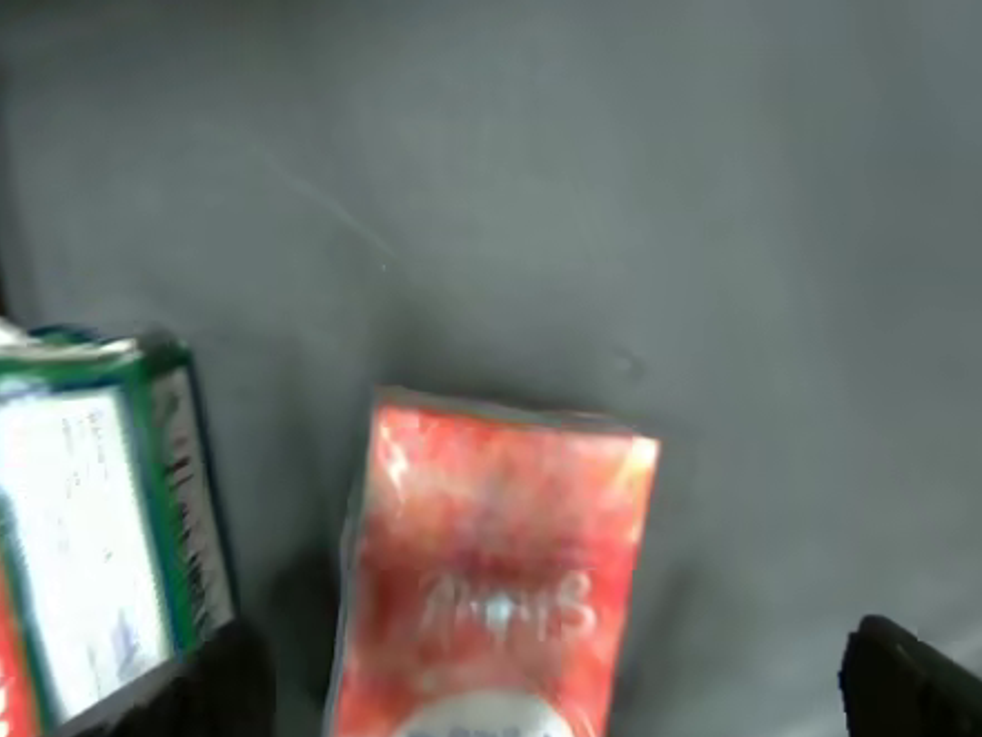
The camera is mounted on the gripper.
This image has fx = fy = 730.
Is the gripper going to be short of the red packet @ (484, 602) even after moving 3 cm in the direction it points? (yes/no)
no
